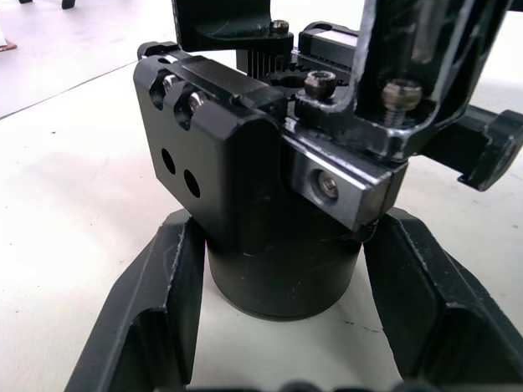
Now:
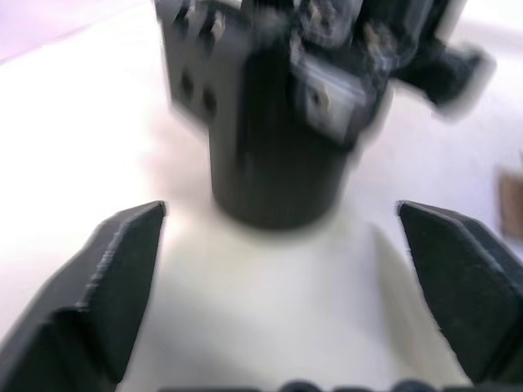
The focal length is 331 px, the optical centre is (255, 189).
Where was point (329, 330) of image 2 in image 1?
out of view
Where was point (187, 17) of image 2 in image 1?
[163, 85]
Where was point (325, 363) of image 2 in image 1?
out of view
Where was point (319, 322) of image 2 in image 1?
out of view
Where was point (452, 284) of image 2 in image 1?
on the gripper
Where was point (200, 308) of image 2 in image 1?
out of view
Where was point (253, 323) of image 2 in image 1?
out of view
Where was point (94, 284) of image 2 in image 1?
on the gripper
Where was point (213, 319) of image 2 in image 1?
out of view
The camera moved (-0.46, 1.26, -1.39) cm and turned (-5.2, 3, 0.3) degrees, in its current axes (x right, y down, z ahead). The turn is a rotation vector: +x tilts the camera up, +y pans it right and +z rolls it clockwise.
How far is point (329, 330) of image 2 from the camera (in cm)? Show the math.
Match in image 1: out of view, so can't triangulate
Depth ~ 8.4 cm
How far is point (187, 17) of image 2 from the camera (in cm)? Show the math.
Match in image 1: (163, 85)
Lens distortion: small
Corrected for the turn = (163, 85) rotated by (5.2, -3, -0.3) degrees = (140, 49)
Disparity in x = 140 - 187 = -47 px
Pixels from centre = 140 - 255 = -115 px
Depth = (focal length * move right - pixels from centre * move ahead) / disparity = (331 * (-0.46) - (-115) * (-1.39)) / (-47) = (-152.26 - 159.85) / (-47) = -312.11 / (-47) = 6.6 cm
